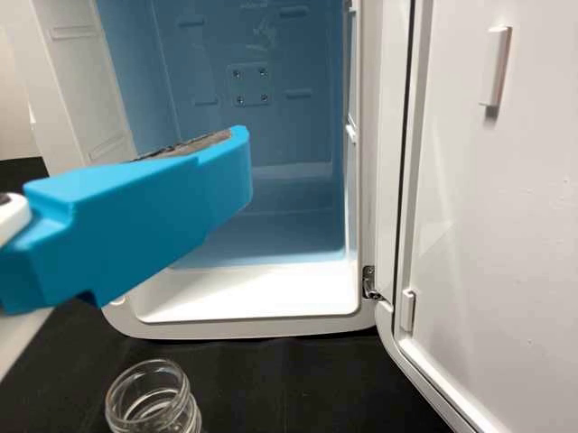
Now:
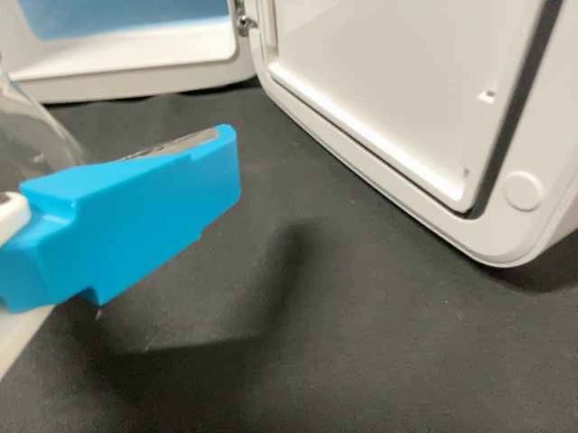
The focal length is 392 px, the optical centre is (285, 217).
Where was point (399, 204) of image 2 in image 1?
out of view
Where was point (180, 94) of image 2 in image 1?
[298, 338]
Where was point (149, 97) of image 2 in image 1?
[268, 340]
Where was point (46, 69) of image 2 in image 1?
[179, 311]
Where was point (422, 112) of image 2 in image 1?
out of view
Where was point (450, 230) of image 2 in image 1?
out of view
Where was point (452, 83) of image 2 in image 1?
out of view
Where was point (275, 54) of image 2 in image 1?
[409, 335]
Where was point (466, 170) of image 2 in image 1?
out of view
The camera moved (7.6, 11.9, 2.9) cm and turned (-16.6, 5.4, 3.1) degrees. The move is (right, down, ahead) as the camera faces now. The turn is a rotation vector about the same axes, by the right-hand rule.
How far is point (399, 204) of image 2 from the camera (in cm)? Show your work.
Same point in image 1: out of view, so can't triangulate
Depth ≈ 23.1 cm
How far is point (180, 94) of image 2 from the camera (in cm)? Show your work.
Same point in image 1: (298, 338)
Lens distortion: small
With the camera's turn undone = (298, 338) rotated by (16.6, -5.4, -3.1) degrees = (264, 221)
Disparity in y = 221 − 94 = 127 px
Pixels from centre = 221 − 217 = 4 px
Depth = (focal length × move down − pixels from centre × move ahead) ÷ disparity = (392 × 11.9 − 4 × 2.9) ÷ 127 = (4664.8 − 11.6) ÷ 127 = 4653.2 ÷ 127 = 36.6 cm
